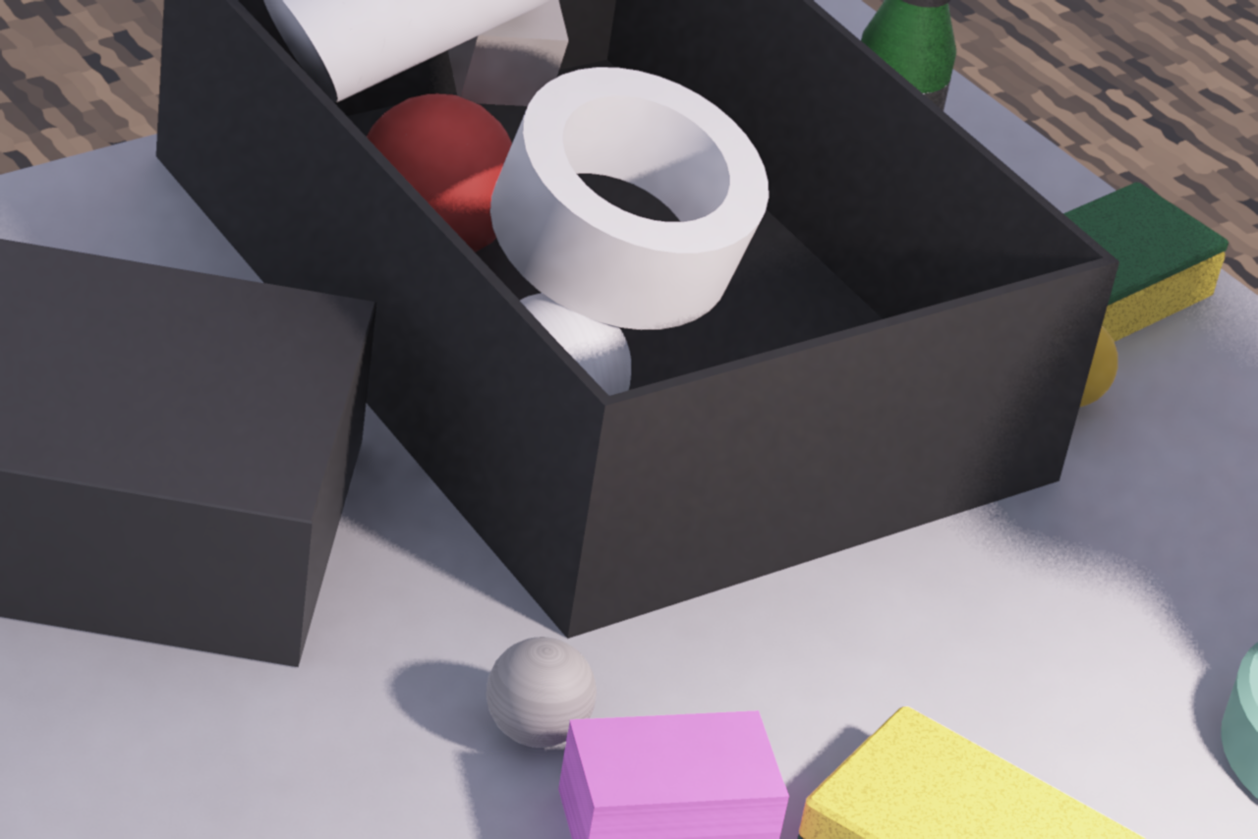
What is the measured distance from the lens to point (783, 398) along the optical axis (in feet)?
4.240

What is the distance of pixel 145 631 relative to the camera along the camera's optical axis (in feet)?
4.159

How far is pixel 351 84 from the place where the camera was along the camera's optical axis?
1.426 meters

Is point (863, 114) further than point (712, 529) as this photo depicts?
Yes

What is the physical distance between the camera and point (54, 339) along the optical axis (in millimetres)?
1295

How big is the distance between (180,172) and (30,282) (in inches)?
8.38

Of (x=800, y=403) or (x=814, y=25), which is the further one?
(x=814, y=25)

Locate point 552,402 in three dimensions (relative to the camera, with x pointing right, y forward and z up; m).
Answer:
(-0.030, 1.269, 0.007)

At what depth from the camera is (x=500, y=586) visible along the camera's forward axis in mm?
1328

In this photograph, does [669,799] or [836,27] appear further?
[836,27]

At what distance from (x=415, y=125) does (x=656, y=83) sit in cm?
11.9

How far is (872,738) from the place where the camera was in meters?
1.244

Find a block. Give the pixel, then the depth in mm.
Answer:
(672, 778), 1197 mm

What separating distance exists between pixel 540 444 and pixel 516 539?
0.181 ft

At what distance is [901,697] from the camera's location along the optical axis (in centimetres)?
130.6

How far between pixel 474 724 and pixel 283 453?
0.426ft

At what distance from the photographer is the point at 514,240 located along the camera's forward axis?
137.1cm

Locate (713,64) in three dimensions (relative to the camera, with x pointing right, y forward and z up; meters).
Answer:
(0.041, 1.583, 0.175)
